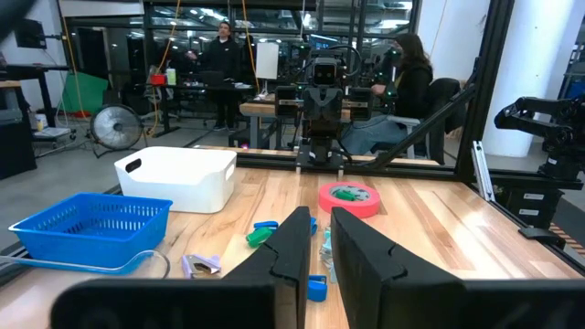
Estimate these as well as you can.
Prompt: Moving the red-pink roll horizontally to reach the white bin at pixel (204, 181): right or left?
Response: Left.

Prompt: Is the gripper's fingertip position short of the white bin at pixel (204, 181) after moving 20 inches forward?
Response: No.

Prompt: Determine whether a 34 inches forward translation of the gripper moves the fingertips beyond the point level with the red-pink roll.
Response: Yes.

